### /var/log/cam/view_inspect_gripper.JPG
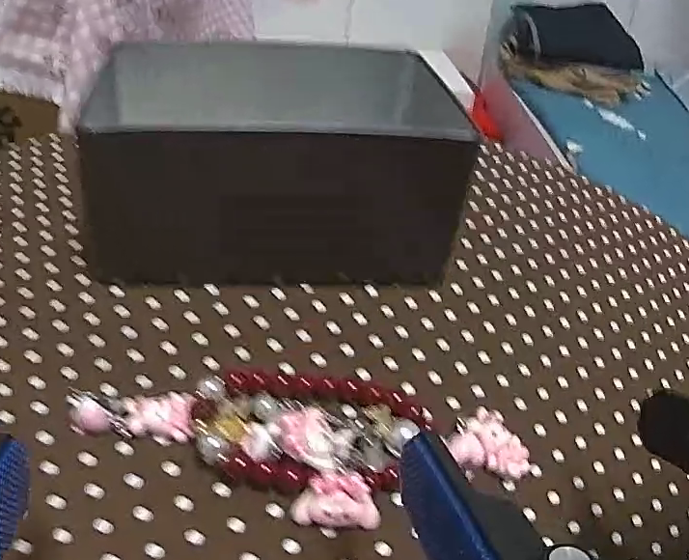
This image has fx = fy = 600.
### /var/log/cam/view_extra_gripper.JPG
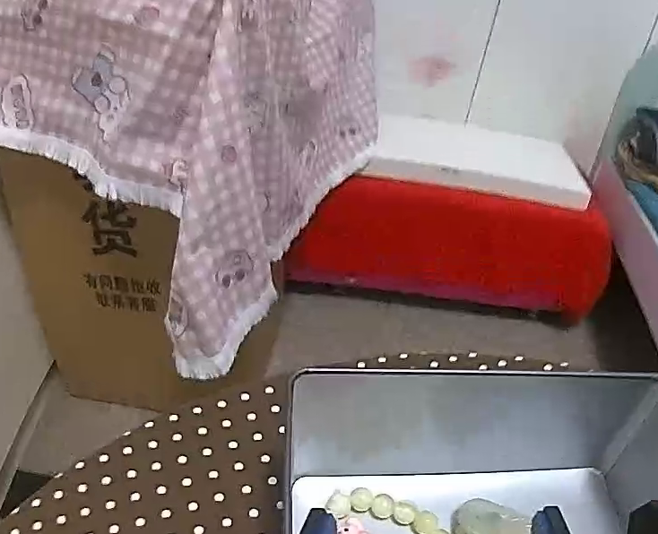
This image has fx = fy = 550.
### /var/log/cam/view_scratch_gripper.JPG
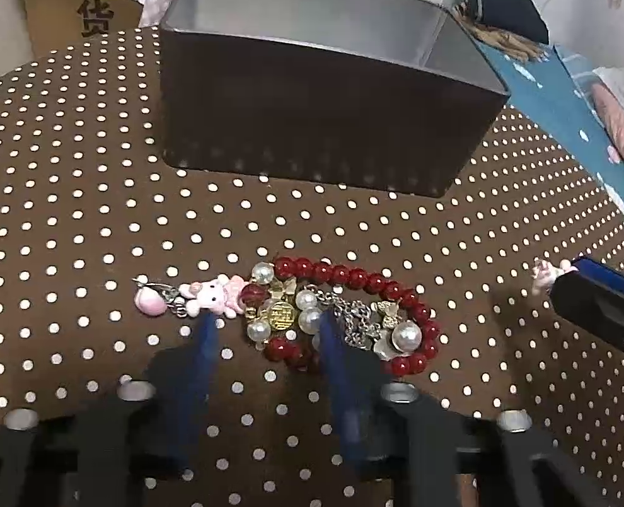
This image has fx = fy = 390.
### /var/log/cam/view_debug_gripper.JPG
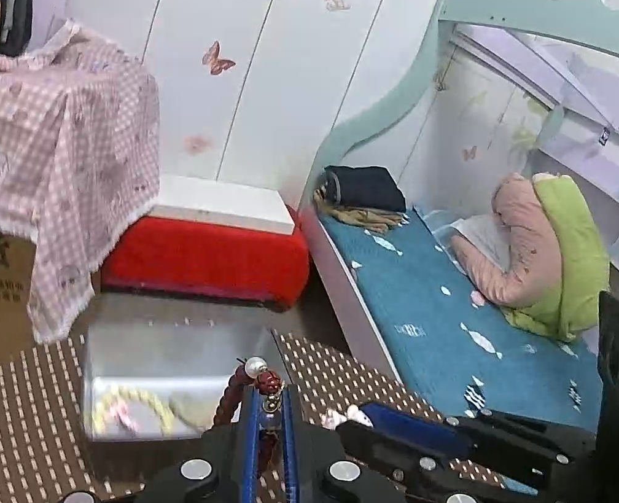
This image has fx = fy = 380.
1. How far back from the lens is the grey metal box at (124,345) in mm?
255 mm.
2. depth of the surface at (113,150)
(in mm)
854 mm.
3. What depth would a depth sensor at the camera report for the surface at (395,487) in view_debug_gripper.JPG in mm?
68 mm.
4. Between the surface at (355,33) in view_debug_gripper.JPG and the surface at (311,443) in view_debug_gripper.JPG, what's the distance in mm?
1576 mm.
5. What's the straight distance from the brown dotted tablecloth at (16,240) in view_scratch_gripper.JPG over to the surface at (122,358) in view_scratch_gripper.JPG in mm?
69 mm.
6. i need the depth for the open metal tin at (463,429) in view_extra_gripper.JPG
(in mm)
200 mm.
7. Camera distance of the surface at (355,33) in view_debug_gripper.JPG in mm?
1343 mm.
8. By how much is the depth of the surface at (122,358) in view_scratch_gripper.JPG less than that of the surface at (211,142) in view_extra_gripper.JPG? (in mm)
544 mm.
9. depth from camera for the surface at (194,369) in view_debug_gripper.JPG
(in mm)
297 mm.
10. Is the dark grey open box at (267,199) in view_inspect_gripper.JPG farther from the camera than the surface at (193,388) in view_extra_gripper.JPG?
No.
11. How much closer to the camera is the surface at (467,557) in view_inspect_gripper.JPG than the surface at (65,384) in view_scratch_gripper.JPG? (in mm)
21 mm.
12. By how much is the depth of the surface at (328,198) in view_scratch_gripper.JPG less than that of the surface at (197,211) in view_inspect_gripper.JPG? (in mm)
30 mm.
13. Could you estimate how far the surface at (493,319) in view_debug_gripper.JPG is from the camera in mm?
1255 mm.
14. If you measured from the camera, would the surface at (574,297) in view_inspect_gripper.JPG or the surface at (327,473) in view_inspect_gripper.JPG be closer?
The surface at (327,473) in view_inspect_gripper.JPG.
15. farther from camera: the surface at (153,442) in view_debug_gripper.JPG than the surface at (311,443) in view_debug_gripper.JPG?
Yes.
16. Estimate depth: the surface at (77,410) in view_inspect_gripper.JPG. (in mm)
164 mm.
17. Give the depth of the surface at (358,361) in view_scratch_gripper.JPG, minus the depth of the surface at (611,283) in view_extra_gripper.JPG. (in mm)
-1349 mm.
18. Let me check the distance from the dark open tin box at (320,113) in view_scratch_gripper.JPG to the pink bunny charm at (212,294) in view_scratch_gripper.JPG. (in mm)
79 mm.
